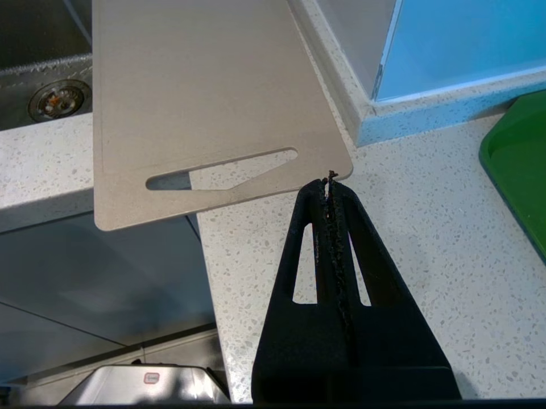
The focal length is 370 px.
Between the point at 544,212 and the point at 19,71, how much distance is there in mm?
903

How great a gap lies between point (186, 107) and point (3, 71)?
57.2cm

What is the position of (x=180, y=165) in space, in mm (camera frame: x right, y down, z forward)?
(-91, -38, 368)

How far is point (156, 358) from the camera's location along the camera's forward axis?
113.0 cm

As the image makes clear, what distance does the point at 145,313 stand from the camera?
0.800 m

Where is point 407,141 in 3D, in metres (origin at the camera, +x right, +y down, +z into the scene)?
(0.140, -0.065, 0.376)

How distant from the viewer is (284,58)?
0.429 m

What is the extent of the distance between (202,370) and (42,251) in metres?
0.524

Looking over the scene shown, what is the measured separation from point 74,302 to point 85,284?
0.262 ft

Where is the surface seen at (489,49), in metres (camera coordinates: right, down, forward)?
(0.195, -0.140, 0.318)

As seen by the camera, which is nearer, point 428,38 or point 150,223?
point 428,38

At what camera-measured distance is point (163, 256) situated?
21.76 inches

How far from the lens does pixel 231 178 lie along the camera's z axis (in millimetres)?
363

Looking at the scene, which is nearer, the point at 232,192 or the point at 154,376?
the point at 232,192

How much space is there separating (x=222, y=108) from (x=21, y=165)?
20.9 centimetres

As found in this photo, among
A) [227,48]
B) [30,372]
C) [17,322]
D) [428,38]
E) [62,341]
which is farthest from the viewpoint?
[30,372]

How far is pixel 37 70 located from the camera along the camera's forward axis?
745mm

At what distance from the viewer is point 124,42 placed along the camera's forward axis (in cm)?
45.2

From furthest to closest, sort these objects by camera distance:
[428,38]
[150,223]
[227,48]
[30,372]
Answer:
[30,372] → [227,48] → [150,223] → [428,38]

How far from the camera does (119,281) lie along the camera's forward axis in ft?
1.961

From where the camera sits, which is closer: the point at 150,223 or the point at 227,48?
the point at 150,223

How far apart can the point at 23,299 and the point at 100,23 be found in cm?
41.0

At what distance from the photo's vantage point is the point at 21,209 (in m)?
0.363
